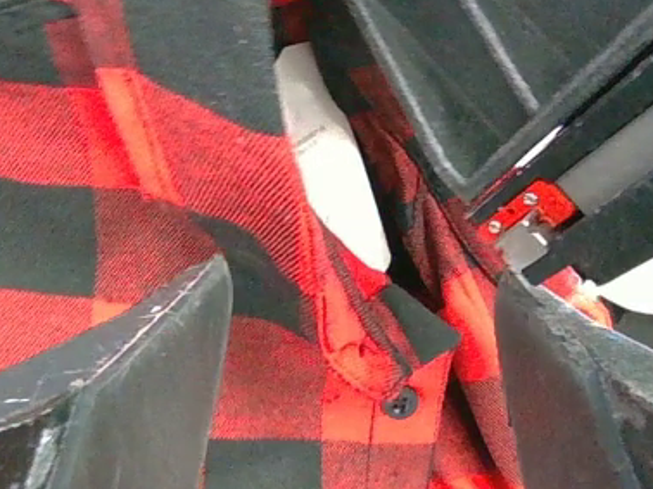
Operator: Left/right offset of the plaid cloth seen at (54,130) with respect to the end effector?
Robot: left by 7.9 cm
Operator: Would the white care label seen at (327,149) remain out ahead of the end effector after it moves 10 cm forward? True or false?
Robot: false
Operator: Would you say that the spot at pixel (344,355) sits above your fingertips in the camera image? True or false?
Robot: false
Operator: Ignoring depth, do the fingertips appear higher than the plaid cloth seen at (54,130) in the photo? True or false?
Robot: false
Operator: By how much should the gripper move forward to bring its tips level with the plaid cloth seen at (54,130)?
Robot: around 4.2 cm
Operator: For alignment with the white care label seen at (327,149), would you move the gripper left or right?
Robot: left
